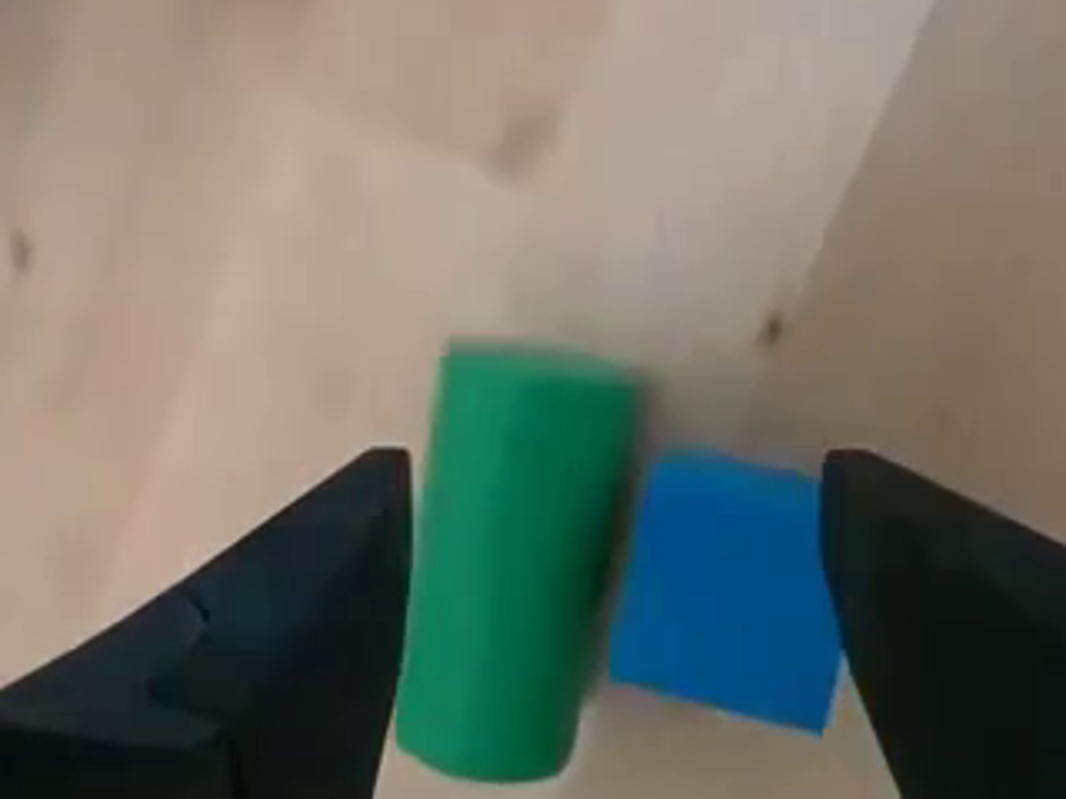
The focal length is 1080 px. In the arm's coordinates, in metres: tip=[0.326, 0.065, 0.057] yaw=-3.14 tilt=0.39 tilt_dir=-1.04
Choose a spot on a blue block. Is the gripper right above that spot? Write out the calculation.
Blue block: at (727, 644)
Where the gripper would land: (644, 465)
Offset right in the image: about 0.011 m
Offset up in the image: about -0.023 m
Image right, in the arm's axes = (cos(yaw), sin(yaw)) = (cos(-3.14), sin(-3.14)) = (-1.000, -0.002)
Image up, in the arm's axes = (-sin(yaw), cos(yaw)) = (0.002, -1.000)
Move = offset right * image right + offset up * image up = 0.011 * (-1.000, -0.002) + (-0.023) * (0.002, -1.000) = (-0.011, 0.023) m
Target = tip + move = (0.326, 0.065) + (-0.011, 0.023) = (0.315, 0.088) m
Length of the move = sqrt((-0.011)^2 + 0.023^2) = 0.025 m
Lined up (within 0.02 m)? 0.025 >= 0.02, so no
